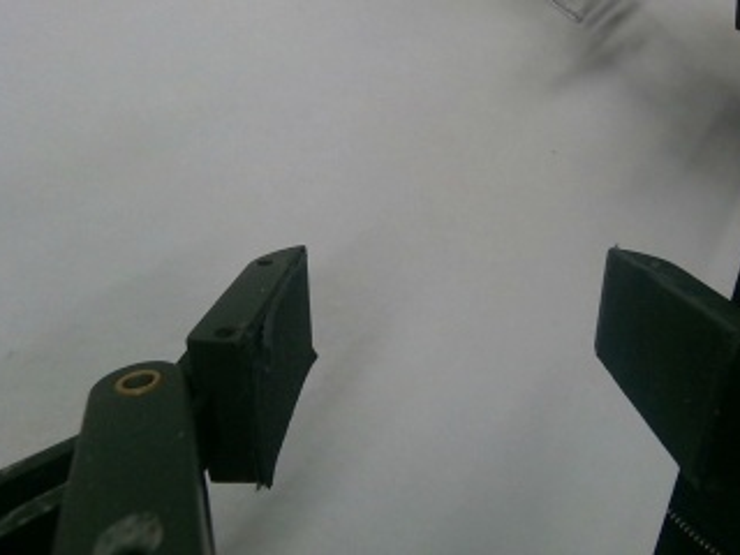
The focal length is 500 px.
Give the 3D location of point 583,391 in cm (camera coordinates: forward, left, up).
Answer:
(18.5, -8.2, -4.4)

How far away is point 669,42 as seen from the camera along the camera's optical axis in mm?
343

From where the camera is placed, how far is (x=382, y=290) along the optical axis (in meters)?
0.180

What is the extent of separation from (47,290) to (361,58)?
162mm

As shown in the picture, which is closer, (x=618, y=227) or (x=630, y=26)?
(x=618, y=227)

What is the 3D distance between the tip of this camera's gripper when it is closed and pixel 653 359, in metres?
0.043

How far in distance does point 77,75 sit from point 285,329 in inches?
6.01

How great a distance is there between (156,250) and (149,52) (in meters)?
0.088

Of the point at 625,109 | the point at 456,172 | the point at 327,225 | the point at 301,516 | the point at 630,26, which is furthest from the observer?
the point at 630,26

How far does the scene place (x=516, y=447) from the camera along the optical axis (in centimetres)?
16.7

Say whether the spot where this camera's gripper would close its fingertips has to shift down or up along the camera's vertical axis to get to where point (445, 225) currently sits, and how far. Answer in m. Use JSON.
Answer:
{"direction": "up", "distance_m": 0.023}

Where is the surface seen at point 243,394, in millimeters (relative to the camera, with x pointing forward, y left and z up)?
(73, 18, -17)

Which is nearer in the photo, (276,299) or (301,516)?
(276,299)

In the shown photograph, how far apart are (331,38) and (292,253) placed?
0.551ft

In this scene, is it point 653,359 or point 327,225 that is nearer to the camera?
point 653,359

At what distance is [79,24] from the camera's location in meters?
0.194

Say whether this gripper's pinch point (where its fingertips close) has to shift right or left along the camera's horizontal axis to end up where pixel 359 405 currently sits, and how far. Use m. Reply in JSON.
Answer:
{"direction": "left", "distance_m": 0.021}

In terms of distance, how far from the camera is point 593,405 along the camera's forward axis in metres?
0.184

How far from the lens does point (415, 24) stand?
259 millimetres

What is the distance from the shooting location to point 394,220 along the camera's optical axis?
19.6 cm

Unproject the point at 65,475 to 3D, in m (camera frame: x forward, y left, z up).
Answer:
(0.066, 0.038, -0.025)

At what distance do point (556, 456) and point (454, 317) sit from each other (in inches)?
2.35

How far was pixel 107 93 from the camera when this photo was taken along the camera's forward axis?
18.4 centimetres

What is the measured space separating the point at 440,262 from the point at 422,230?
15 millimetres

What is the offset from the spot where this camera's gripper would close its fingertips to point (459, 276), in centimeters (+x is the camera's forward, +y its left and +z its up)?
(8.2, -1.7, 0.2)

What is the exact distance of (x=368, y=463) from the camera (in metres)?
0.151

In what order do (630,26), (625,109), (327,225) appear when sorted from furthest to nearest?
1. (630,26)
2. (625,109)
3. (327,225)
